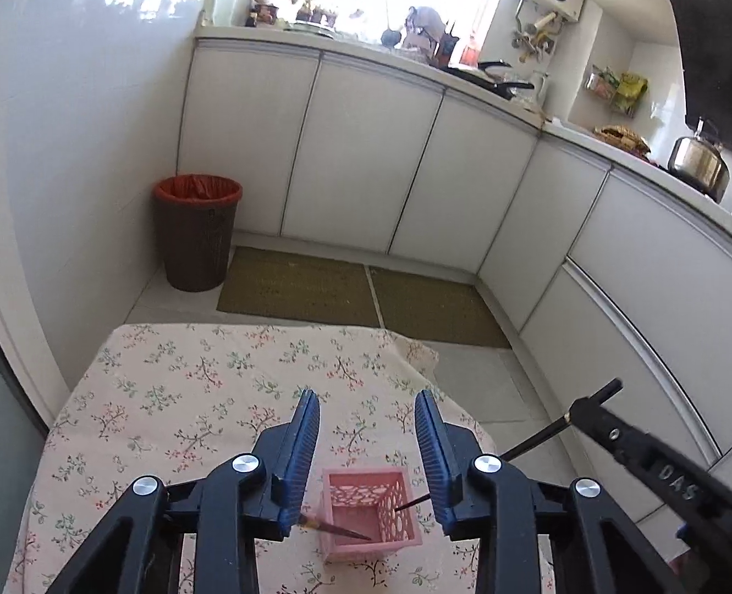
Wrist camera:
In this image, the depth of the pink lattice holder at (369, 510) is roughly 31.4 cm.
Measured in 3D, the distance from the floral tablecloth at (193, 386) to the pink lattice holder at (369, 510) is 27.2 cm.
When the spot at (282, 228) and the spot at (237, 94) are compared by camera distance, the farther is the spot at (282, 228).
Measured in 3D, the distance from the spot at (166, 351) to the spot at (282, 228) is 80.7 cm.
